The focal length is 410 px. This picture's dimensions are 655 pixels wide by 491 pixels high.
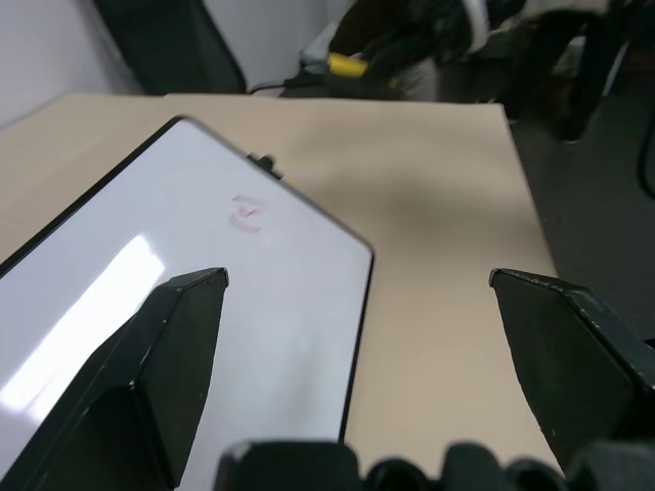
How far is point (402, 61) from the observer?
31.1cm

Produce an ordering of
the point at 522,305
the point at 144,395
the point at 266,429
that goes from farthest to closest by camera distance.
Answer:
the point at 266,429, the point at 522,305, the point at 144,395

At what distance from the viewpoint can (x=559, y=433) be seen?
0.075m

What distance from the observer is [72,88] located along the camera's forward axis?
2.697ft

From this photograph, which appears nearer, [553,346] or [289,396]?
[553,346]

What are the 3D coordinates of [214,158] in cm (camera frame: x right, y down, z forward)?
(-9.0, -7.2, 32.1)

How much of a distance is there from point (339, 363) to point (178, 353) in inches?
9.02

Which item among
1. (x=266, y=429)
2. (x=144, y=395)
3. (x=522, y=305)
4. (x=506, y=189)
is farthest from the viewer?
(x=506, y=189)

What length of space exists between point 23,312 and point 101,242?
0.055m

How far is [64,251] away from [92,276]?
20 millimetres

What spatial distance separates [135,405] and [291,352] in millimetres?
215

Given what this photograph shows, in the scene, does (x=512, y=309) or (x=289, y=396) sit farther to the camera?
(x=289, y=396)

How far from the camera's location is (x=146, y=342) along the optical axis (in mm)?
64

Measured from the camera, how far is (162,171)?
0.924 ft

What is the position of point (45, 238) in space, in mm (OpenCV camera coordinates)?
(-148, -5, 210)

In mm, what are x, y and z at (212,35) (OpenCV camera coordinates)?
(-280, -524, 976)

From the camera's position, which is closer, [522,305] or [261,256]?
[522,305]

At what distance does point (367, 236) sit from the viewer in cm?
42.0

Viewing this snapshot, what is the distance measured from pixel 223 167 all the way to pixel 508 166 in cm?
36.9

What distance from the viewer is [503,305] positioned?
0.099m

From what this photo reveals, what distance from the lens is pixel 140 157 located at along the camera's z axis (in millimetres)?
274

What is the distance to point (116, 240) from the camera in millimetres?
235

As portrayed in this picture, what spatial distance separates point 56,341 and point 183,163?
0.503 ft
